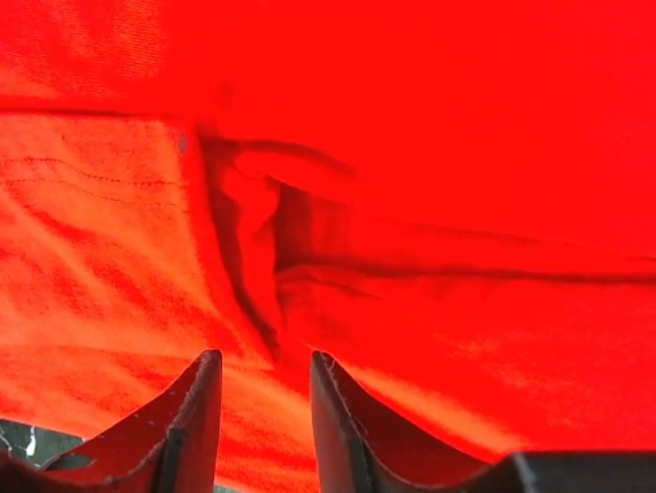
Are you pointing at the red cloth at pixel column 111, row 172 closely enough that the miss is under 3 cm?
no
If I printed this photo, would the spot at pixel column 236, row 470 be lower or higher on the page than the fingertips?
lower
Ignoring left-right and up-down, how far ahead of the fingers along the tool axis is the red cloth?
3.8 cm
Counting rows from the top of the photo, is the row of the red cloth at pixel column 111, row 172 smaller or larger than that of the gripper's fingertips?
smaller
